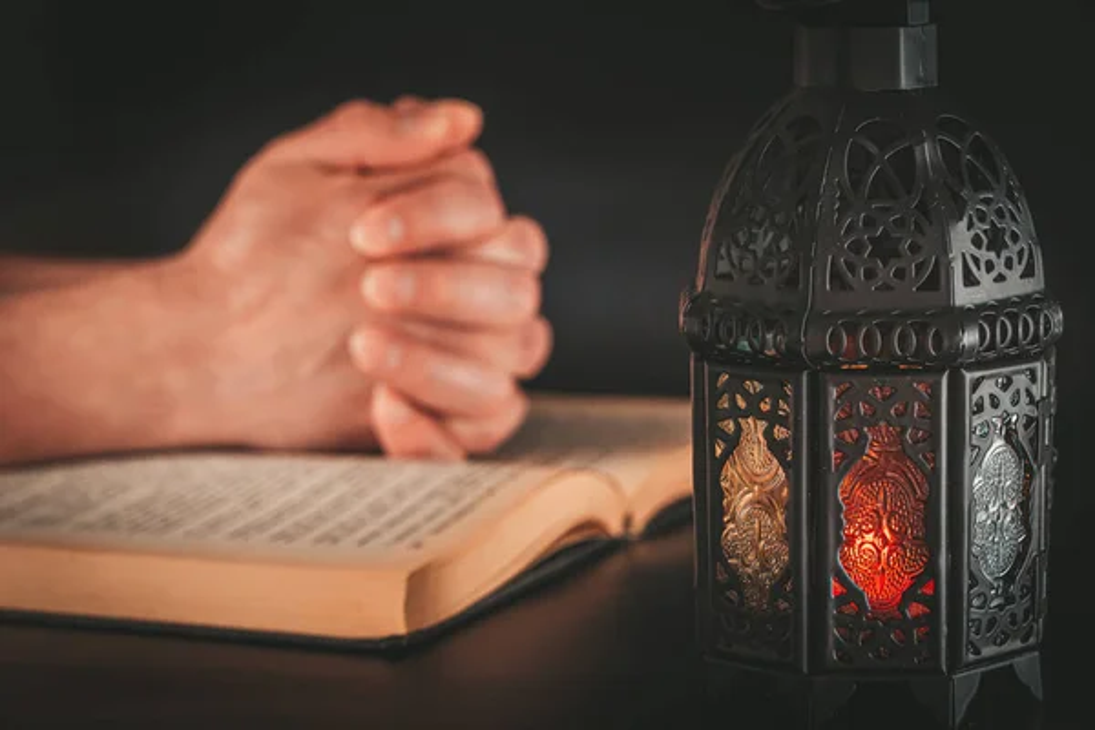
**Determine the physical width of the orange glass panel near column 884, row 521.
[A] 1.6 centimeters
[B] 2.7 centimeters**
[B] 2.7 centimeters

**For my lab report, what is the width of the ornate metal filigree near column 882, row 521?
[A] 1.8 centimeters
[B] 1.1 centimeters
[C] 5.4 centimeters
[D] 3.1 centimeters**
[D] 3.1 centimeters

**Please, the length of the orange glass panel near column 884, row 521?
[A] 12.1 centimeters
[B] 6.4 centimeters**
[B] 6.4 centimeters

